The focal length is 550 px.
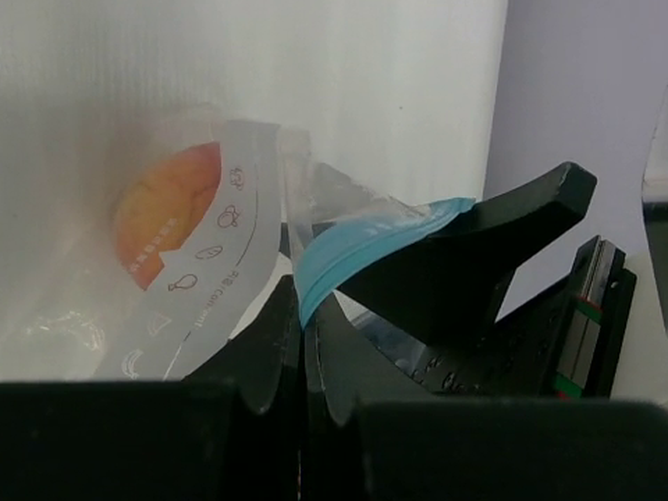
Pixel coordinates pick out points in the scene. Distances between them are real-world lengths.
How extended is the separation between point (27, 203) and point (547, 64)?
0.598 metres

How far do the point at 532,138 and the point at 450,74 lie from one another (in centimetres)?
20.5

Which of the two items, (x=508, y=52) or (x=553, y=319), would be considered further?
(x=508, y=52)

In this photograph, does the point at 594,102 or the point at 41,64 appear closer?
the point at 41,64

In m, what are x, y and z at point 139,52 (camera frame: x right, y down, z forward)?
(-0.082, -0.084, 0.220)

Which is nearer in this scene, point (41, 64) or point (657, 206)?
point (657, 206)

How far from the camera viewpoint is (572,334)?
0.139 meters

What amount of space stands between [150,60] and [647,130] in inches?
22.20

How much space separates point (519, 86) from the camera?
25.64 inches

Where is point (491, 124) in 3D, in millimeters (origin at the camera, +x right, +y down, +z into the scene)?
(188, -151, 654)

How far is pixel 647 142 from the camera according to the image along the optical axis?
1.981ft

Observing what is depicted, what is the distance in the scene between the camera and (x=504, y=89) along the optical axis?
659 millimetres

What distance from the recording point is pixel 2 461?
3.1 cm

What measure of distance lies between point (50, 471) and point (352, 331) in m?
0.076

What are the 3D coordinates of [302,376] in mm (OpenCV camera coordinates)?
(-5, 19, 84)

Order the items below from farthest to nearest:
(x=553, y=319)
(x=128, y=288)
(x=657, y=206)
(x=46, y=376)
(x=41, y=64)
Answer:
(x=128, y=288), (x=46, y=376), (x=41, y=64), (x=553, y=319), (x=657, y=206)

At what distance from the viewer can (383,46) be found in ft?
1.283

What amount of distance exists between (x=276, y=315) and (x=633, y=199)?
62.6 centimetres

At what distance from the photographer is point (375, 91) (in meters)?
0.396

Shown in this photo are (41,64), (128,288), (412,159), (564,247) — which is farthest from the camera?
(564,247)

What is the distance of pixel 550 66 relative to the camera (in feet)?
2.065

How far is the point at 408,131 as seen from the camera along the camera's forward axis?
1.502ft

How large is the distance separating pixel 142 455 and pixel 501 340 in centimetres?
14.9
